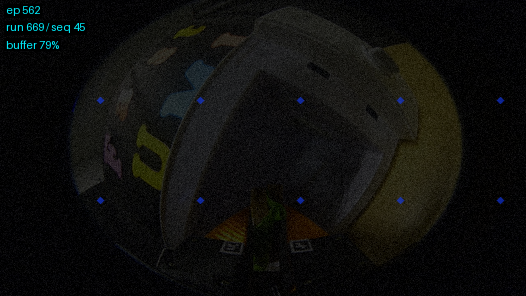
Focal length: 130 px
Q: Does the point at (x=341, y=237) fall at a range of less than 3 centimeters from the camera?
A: no
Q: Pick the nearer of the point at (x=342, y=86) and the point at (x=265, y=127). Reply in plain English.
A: That's the point at (x=342, y=86).
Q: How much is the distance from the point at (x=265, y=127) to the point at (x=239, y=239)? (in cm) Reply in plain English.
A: It's about 33.6 centimeters.
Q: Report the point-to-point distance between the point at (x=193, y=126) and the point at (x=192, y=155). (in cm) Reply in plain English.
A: They're about 2.7 centimeters apart.
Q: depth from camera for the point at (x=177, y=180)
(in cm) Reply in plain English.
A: Around 9.8 centimeters.
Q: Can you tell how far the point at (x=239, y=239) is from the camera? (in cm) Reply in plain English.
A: That's 7.4 centimeters.
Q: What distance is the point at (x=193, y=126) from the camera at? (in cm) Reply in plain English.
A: Somewhere near 9.2 centimeters.
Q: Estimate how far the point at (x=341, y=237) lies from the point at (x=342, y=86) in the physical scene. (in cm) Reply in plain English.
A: About 14.3 centimeters, straight-line.
